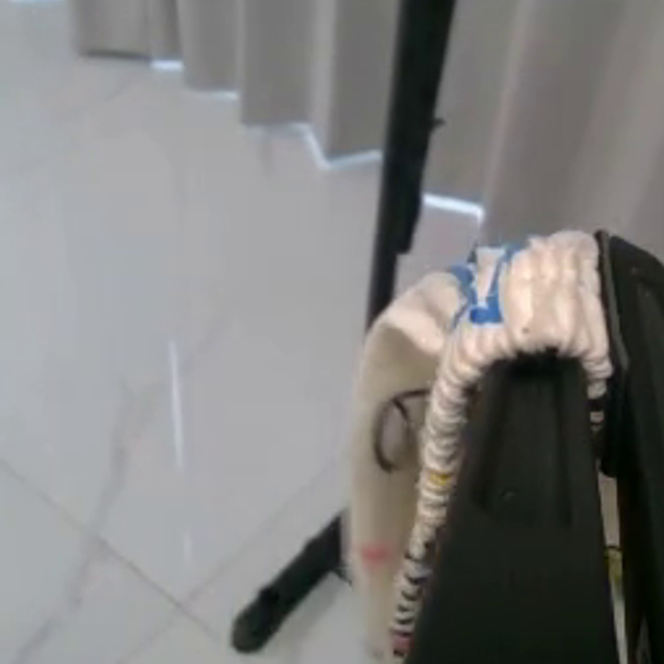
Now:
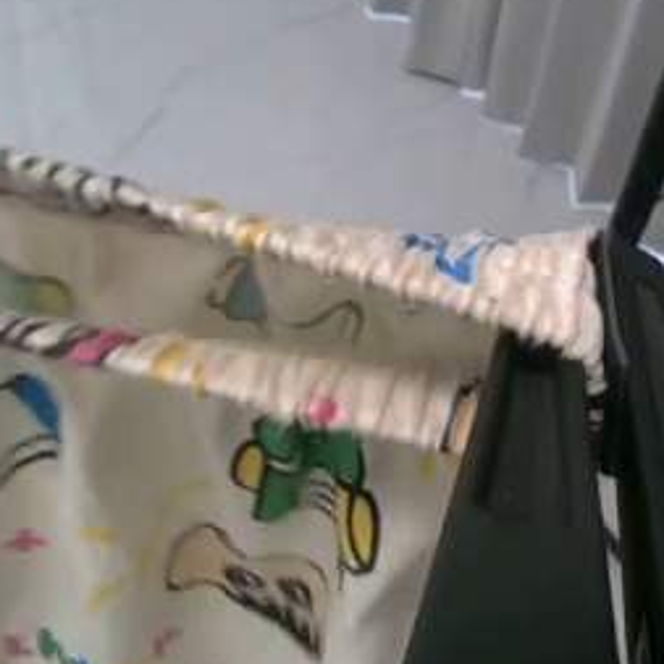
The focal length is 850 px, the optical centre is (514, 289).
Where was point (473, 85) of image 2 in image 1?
[165, 54]
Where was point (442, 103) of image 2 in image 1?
[133, 83]
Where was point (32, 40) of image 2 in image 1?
out of view
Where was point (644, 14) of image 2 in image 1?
out of view
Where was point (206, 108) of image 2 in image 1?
out of view
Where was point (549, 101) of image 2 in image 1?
[261, 53]
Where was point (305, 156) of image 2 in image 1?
out of view
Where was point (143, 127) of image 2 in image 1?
out of view
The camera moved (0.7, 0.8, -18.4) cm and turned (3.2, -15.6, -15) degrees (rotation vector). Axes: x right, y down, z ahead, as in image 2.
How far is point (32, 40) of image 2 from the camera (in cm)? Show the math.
In image 1: out of view, so can't triangulate
Estimated depth ≈ 183.4 cm
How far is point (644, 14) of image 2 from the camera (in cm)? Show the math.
In image 1: out of view, so can't triangulate
Estimated depth ≈ 150.9 cm
